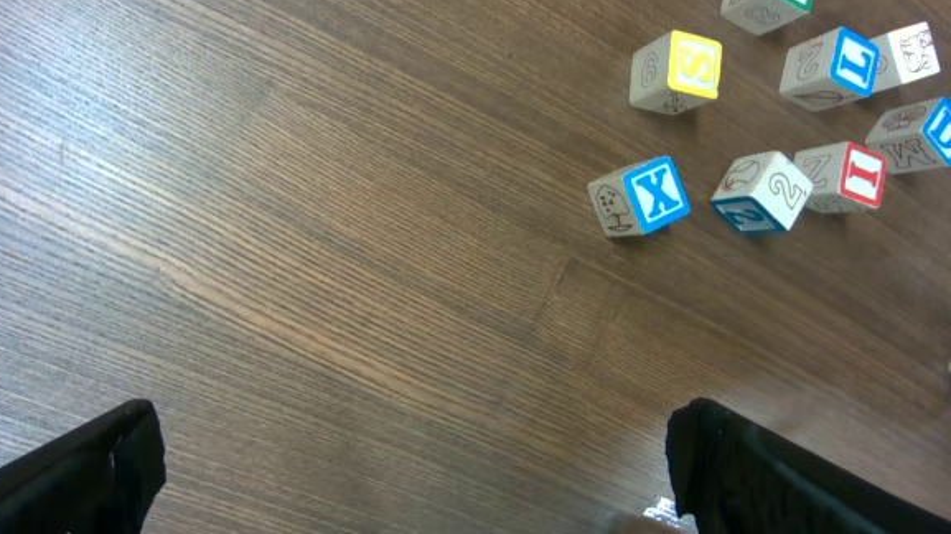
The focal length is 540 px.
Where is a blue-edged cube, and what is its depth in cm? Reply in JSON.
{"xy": [638, 195], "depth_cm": 24.6}
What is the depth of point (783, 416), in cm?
30.0
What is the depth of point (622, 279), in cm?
27.8
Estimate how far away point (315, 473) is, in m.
0.234
